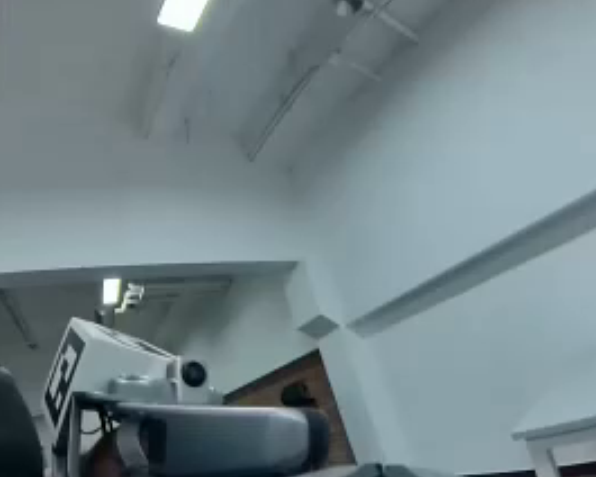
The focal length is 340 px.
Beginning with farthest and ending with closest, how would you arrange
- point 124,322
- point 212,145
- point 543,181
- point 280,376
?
point 124,322 → point 280,376 → point 212,145 → point 543,181

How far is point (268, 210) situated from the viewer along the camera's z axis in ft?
9.245

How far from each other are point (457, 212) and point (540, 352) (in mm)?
928

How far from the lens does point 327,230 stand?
274.2cm

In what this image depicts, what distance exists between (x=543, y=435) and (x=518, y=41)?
193.7 cm

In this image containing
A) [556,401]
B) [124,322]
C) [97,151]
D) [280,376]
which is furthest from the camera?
[124,322]

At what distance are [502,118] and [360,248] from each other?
4.217 ft

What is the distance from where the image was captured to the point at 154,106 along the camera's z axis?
7.742 feet

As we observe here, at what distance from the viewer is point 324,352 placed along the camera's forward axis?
105.91 inches

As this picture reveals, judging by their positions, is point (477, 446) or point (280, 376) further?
point (280, 376)

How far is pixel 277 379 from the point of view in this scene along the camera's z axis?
11.560 feet

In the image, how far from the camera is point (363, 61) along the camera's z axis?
2270mm

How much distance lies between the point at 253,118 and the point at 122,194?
3.833 ft

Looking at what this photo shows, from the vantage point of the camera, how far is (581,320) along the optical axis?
1.286 m

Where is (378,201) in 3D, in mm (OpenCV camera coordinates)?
(547, -264, 2302)

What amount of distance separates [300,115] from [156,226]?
1.332m

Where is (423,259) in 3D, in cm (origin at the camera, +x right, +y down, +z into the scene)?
(76.7, 12.0, 198.3)

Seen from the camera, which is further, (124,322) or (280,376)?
(124,322)

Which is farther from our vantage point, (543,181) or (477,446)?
(477,446)

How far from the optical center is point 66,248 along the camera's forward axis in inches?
76.65

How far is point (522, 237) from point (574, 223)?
0.295 meters

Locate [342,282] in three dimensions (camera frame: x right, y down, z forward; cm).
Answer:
(33.8, 33.3, 257.5)

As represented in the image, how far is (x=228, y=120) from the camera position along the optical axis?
9.087 ft
